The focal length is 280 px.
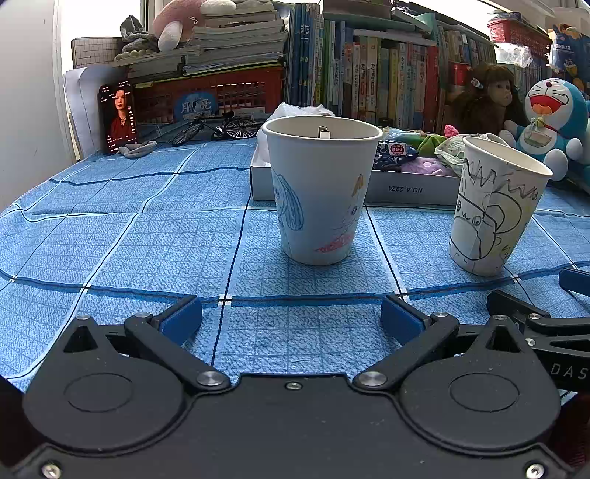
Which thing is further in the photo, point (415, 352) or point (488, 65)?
point (488, 65)

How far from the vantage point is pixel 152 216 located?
0.24 meters

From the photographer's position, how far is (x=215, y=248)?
202 mm

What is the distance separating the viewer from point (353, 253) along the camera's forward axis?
20.2 centimetres

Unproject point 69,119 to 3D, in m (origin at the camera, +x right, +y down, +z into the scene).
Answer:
(-0.438, -0.223, 0.371)

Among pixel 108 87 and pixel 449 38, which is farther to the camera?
pixel 449 38

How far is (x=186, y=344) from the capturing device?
0.433ft

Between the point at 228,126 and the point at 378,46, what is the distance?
389 millimetres

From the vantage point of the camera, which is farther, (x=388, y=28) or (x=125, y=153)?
(x=388, y=28)

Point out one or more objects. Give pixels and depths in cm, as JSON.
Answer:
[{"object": "red basket", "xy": [246, 83], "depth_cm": 51.1}, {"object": "blue checked cloth", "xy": [148, 240], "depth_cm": 20.9}, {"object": "phone", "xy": [118, 116], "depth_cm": 46.5}, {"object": "scribbled cup", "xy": [494, 206], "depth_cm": 14.6}, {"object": "shallow white box", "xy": [406, 186], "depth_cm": 25.3}, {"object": "model bicycle", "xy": [218, 127], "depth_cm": 48.7}]

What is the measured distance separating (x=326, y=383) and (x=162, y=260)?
168 mm

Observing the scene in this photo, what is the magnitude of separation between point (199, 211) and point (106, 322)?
0.449 feet

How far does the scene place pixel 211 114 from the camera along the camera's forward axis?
54.4 centimetres

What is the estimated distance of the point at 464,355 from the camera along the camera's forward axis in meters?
0.06

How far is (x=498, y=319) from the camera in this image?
7.7 cm

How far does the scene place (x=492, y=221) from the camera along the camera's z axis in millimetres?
152

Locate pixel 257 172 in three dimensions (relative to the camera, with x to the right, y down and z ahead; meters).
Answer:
(-0.033, -0.055, 0.249)

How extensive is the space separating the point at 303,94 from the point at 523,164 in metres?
0.48
